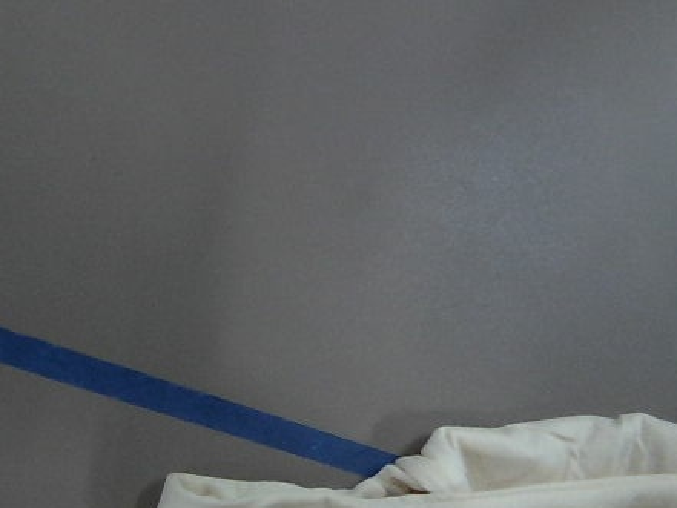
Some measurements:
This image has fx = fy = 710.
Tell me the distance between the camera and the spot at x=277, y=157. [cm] 25.0 cm.
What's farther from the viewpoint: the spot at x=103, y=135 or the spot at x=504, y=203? The spot at x=504, y=203.
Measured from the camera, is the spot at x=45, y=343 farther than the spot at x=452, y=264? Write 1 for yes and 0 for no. 0
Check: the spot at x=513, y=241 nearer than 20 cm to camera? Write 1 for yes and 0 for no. 0
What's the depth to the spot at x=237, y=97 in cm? 25.0 cm.
